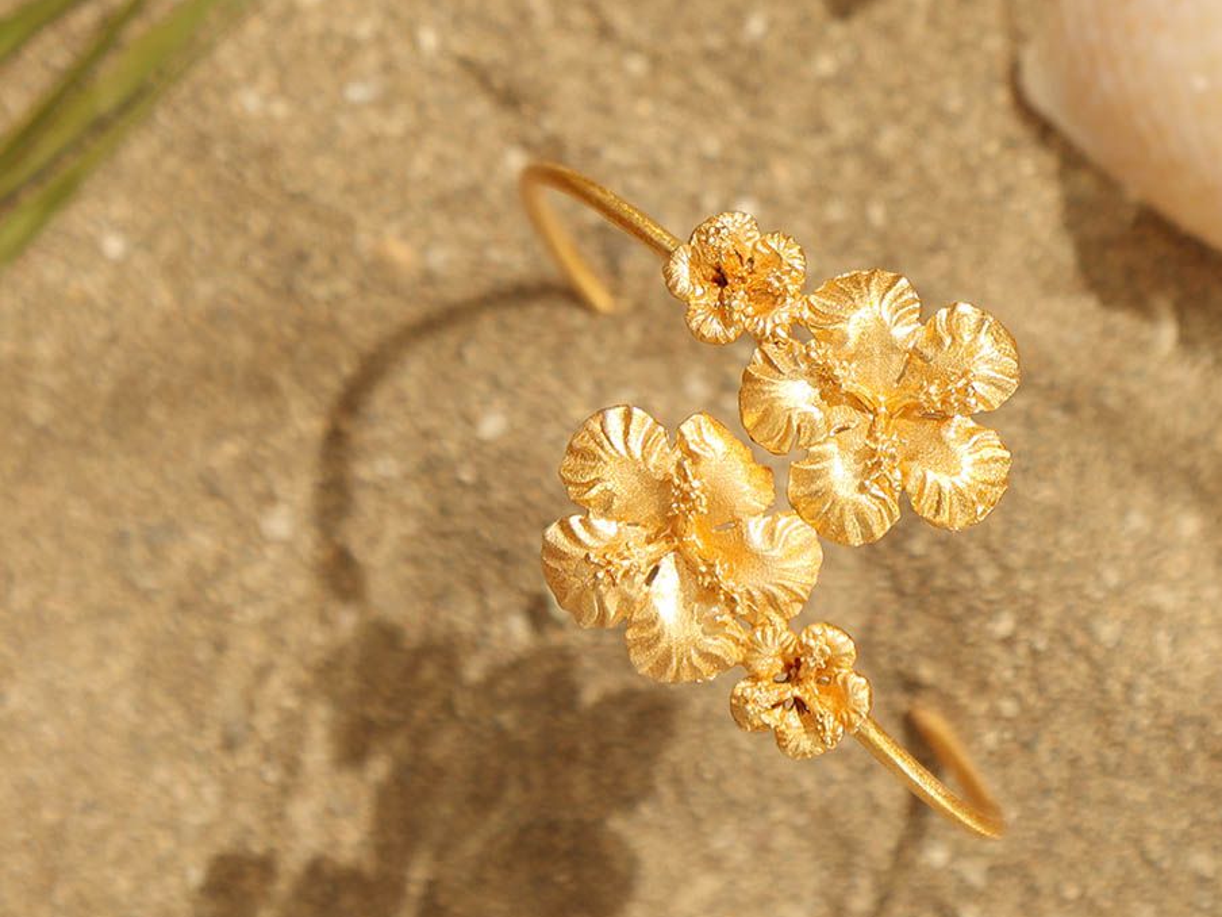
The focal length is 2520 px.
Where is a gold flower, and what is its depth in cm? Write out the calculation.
Pixel: (675, 541)
Opposite edges: (575, 434), (753, 629)
Apparent size = sqrt((753 - 575)^2 + (629 - 434)^2) = 264 px
Actual size: about 1.9 cm
Distance from the camera = focal length * actual size / apparent size = 2520 * 1.9 / 264 = 18.1 cm
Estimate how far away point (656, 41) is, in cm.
22.7
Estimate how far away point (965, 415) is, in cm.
18.6
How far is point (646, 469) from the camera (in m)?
0.182
